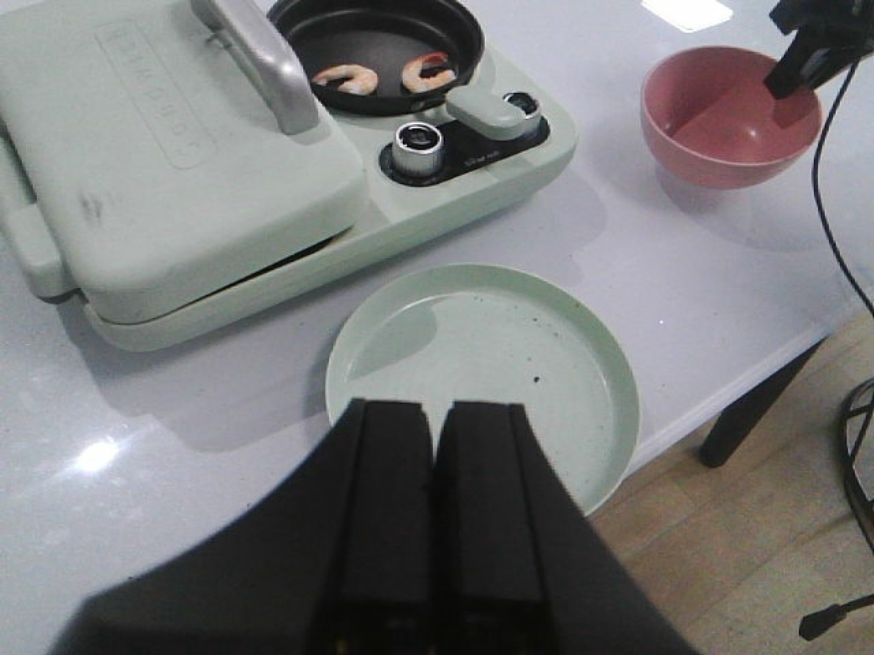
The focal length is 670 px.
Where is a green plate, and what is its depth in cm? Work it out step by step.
Pixel: (444, 335)
Opposite edges: (349, 319), (638, 422)
Span in pixels = √((638 − 349)² + (422 − 319)²) = 307 px
Actual span ≈ 18.3 cm
Distance from the camera = focal length × actual span ÷ span in pixels = 670 × 18.3 ÷ 307 = 39.9 cm
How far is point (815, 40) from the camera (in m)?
0.472
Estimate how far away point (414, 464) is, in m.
0.096
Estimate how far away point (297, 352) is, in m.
0.420
